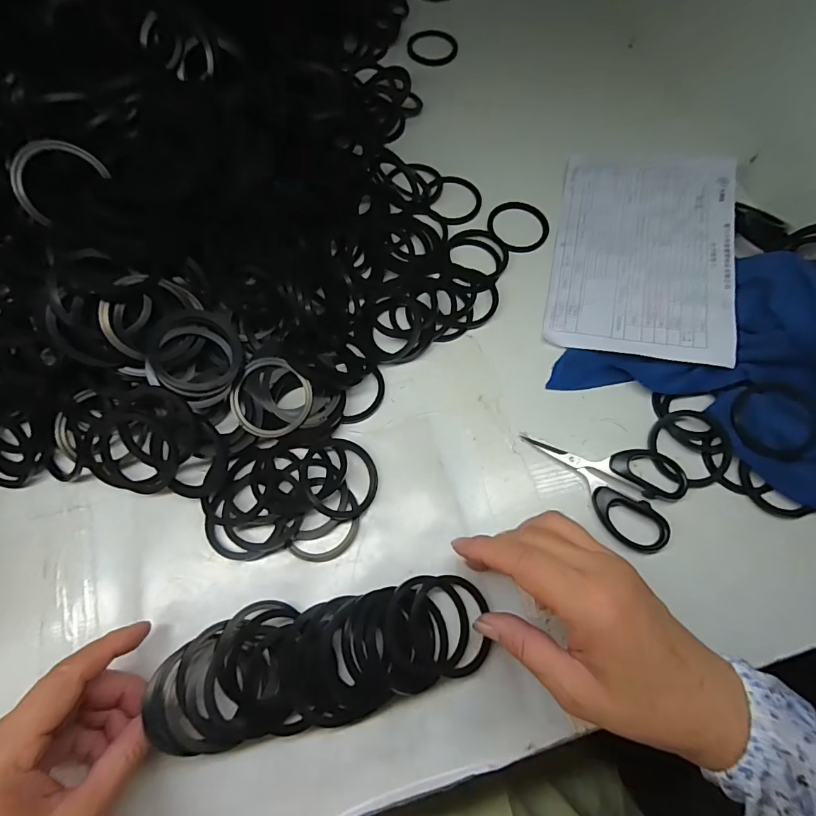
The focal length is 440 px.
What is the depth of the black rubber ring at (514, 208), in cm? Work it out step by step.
Edges: (486, 227), (549, 227)
Actual span ≈ 5.8 cm
Span in the image = 549 - 486 = 63 px
Depth = focal length · actual span / span in the image = 440 · 5.8 / 63 = 40.5 cm
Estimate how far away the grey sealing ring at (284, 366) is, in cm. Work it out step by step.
Edges: (229, 398), (313, 398)
Actual span ≈ 5.9 cm
Span in the image = 313 - 229 = 84 px
Depth = focal length · actual span / span in the image = 440 · 5.9 / 84 = 30.9 cm
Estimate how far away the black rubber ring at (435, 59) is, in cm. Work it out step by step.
Edges: (406, 48), (458, 48)
Actual span ≈ 5.7 cm
Span in the image = 458 - 406 = 52 px
Depth = focal length · actual span / span in the image = 440 · 5.7 / 52 = 48.2 cm
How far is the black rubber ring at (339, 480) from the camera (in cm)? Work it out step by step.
Edges: (340, 439), (340, 522)
Actual span ≈ 5.8 cm
Span in the image = 522 - 439 = 83 px
Depth = focal length · actual span / span in the image = 440 · 5.8 / 83 = 30.7 cm
